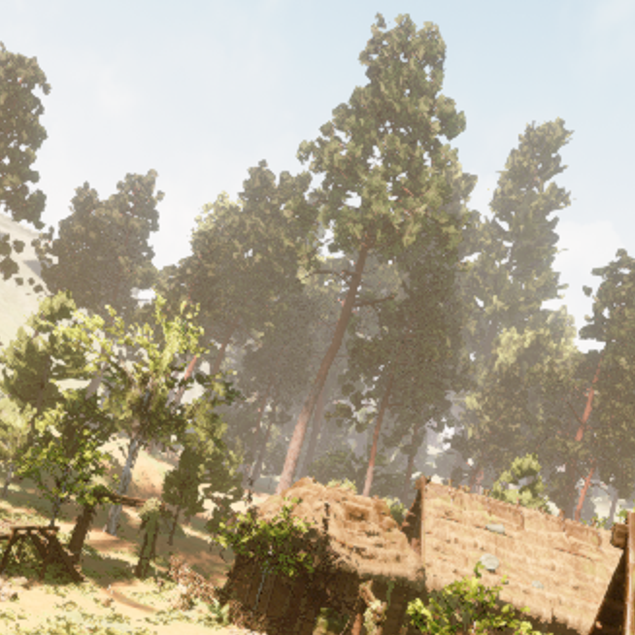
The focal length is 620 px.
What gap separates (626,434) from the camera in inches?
2506

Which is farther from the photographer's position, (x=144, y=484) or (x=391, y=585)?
(x=144, y=484)

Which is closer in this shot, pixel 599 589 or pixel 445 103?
pixel 599 589

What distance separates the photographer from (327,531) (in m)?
26.4

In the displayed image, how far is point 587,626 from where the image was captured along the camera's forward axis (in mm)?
28907

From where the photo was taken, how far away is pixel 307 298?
80.1 meters

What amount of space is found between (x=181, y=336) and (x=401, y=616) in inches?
774

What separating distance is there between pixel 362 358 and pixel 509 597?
36.1 meters

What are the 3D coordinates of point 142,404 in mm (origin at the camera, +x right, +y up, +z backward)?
(-11170, -5611, -37775)

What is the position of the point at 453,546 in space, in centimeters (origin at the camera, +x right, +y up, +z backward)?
(661, -1156, -3091)

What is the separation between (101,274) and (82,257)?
281 cm

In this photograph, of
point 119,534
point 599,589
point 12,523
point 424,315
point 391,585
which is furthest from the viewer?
point 424,315

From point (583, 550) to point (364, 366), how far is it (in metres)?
34.6

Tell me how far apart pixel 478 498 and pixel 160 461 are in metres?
35.8

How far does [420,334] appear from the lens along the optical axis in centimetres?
6589

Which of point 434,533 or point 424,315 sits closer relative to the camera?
point 434,533

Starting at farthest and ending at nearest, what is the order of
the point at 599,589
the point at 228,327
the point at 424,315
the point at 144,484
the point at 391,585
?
the point at 228,327 → the point at 424,315 → the point at 144,484 → the point at 599,589 → the point at 391,585

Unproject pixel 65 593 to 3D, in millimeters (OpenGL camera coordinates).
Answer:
(-9412, -10274, -20953)

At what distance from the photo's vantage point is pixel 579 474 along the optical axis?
231ft

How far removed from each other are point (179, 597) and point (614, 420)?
178 feet

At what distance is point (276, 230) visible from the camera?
75.0 m

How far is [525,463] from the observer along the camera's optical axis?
4851cm

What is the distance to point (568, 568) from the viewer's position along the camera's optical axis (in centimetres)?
3122
